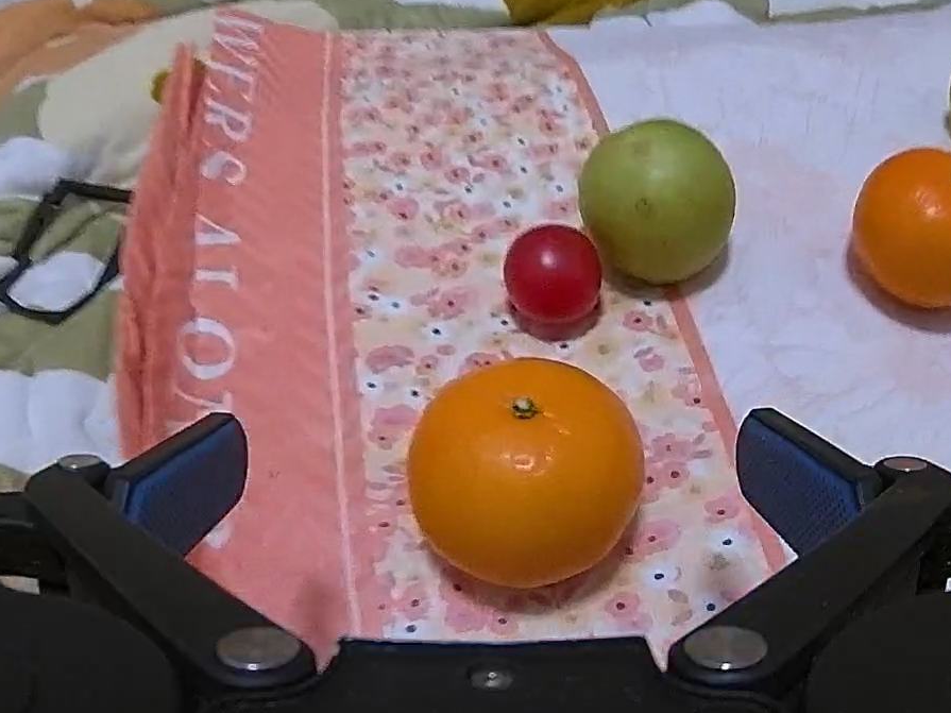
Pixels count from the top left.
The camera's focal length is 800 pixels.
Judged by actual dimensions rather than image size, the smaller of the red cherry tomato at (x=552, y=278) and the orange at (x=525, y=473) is the red cherry tomato.
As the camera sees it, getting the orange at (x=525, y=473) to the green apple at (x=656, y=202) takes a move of 0.043 meters to the right, 0.064 meters up and 0.068 meters forward.
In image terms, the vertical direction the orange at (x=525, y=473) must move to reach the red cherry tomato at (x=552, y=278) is up.
